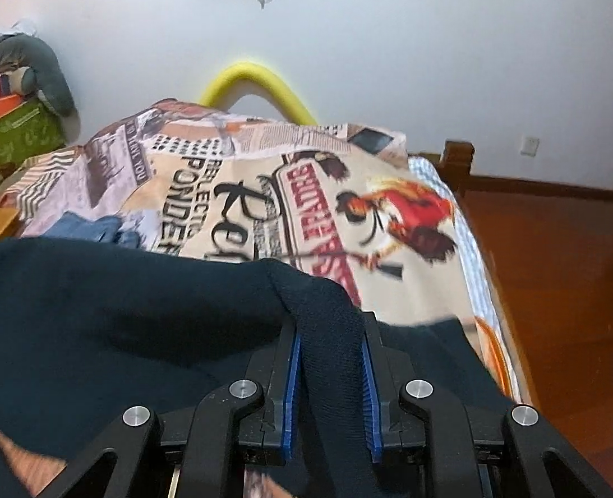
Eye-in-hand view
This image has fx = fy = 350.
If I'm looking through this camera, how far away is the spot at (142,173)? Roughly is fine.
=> By my estimate, the spot at (142,173) is 53 cm from the camera.
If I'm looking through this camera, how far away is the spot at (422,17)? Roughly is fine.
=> By my estimate, the spot at (422,17) is 104 cm from the camera.
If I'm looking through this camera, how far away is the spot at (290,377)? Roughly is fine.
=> By my estimate, the spot at (290,377) is 8 cm from the camera.
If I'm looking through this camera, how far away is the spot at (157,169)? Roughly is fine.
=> By my estimate, the spot at (157,169) is 53 cm from the camera.
